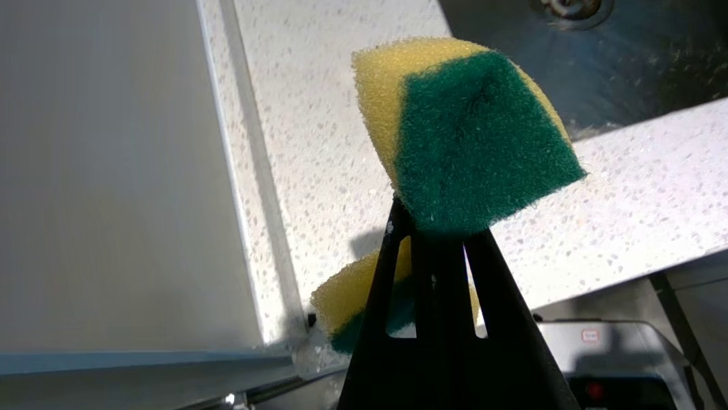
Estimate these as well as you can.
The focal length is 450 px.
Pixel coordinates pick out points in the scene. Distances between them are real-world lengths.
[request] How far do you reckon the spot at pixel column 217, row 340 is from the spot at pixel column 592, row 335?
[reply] 0.934 m
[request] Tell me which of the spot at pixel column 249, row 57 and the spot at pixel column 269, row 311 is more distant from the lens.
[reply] The spot at pixel column 249, row 57
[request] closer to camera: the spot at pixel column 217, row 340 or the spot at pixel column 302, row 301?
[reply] The spot at pixel column 217, row 340
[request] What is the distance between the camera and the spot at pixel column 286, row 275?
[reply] 0.270 m
